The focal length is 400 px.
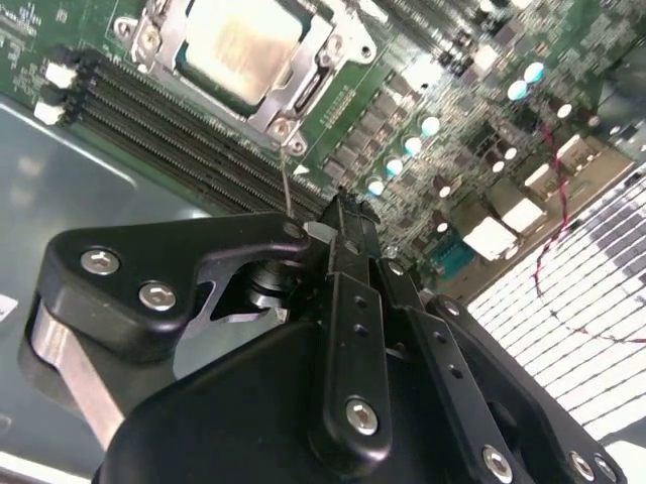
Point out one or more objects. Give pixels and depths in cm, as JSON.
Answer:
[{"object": "cpu cover", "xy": [313, 76], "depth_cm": 18.2}, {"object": "thin metal locking lever", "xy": [287, 187], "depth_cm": 21.5}]

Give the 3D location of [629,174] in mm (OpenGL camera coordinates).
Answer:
(131, 28, -169)

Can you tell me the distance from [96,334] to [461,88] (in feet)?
0.597

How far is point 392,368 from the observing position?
0.086 meters

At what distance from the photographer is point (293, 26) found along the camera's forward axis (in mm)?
170

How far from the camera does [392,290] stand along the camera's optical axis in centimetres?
11.0

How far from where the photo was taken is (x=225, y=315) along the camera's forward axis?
0.101 meters

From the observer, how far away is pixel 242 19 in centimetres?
16.8

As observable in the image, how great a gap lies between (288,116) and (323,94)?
2.0 centimetres

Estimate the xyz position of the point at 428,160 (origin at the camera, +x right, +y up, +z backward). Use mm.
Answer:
(56, 41, -208)

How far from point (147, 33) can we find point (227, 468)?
0.183 metres

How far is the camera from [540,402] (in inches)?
3.51

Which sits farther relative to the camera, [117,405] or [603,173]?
[603,173]

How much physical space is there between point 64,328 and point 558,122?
0.702 ft

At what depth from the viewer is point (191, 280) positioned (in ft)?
0.251

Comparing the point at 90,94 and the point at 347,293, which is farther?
the point at 90,94

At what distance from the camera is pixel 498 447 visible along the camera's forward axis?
6.7 cm

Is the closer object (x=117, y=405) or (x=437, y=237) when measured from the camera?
(x=117, y=405)
